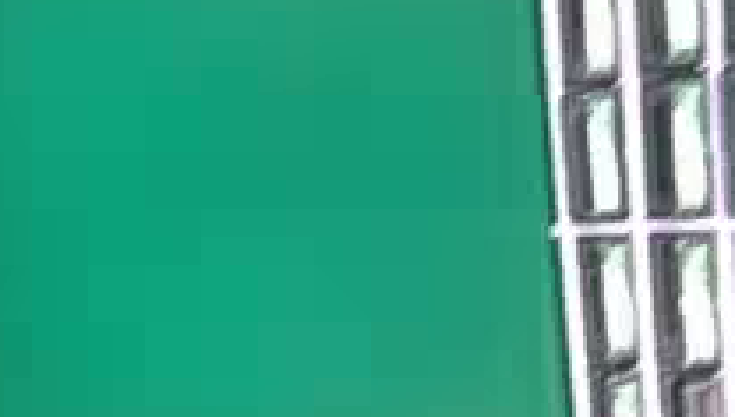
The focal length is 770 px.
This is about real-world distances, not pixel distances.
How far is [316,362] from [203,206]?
9.3 centimetres

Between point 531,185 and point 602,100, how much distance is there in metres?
0.059

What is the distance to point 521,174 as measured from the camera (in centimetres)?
47.4

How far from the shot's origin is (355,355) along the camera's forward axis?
1.206ft

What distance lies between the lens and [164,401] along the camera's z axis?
0.287m

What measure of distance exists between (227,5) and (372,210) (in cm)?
11.9

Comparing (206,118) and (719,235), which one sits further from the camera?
(719,235)

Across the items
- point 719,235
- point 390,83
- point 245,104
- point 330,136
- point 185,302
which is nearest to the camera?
point 185,302

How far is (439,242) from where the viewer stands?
0.418m

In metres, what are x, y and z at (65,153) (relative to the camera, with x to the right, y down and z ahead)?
(-0.108, -0.021, 0.265)

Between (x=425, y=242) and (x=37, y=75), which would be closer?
(x=37, y=75)

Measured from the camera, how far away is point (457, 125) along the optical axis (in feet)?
1.426

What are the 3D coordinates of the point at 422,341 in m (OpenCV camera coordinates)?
(0.027, 0.069, 0.403)

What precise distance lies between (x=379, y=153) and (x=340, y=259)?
59 millimetres

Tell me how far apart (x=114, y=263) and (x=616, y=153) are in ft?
0.977

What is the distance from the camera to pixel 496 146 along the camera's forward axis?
1.504ft

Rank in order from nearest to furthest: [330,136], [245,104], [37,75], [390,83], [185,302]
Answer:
1. [37,75]
2. [185,302]
3. [245,104]
4. [330,136]
5. [390,83]

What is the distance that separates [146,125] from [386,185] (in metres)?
0.138

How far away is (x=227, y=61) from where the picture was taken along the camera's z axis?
12.72 inches

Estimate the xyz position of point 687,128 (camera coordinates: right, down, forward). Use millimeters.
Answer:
(161, -39, 437)

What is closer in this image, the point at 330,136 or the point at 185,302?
the point at 185,302

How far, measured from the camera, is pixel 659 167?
0.451m

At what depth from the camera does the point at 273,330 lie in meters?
0.331
